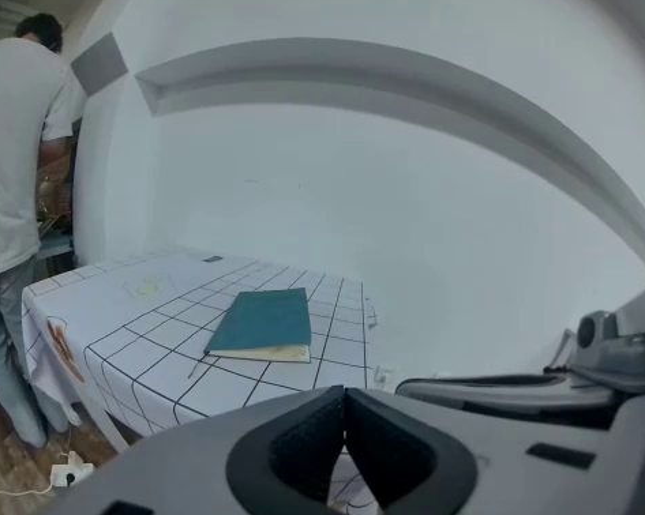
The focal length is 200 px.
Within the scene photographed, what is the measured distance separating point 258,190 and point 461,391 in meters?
0.774

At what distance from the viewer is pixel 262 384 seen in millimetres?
213

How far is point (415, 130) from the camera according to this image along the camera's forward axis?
23.80 inches

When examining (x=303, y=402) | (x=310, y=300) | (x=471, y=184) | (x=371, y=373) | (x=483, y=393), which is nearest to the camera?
(x=483, y=393)

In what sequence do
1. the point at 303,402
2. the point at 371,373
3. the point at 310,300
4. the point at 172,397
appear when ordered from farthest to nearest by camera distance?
1. the point at 310,300
2. the point at 371,373
3. the point at 172,397
4. the point at 303,402

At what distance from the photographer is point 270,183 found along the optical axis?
0.709 meters

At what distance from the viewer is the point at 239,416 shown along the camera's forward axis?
0.204ft

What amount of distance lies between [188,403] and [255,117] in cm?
83.7

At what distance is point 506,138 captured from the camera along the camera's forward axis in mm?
544

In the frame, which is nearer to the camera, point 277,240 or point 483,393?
point 483,393

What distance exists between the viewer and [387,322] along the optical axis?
72.5 cm

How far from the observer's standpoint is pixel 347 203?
2.233 feet

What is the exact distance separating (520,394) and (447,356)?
878mm

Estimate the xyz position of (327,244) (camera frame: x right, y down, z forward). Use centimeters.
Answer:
(1.8, -4.5, 71.3)

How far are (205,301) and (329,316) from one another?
26.0cm

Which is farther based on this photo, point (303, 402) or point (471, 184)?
point (471, 184)

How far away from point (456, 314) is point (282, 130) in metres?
0.925

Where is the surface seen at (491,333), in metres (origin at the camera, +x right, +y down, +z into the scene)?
(0.711, 0.302, 0.663)

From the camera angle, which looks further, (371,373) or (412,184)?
(412,184)

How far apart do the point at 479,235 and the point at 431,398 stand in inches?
29.91

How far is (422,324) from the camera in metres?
0.706

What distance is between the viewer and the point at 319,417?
2.81 inches

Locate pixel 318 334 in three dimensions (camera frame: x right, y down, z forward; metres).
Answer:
(-0.009, 0.135, 0.344)
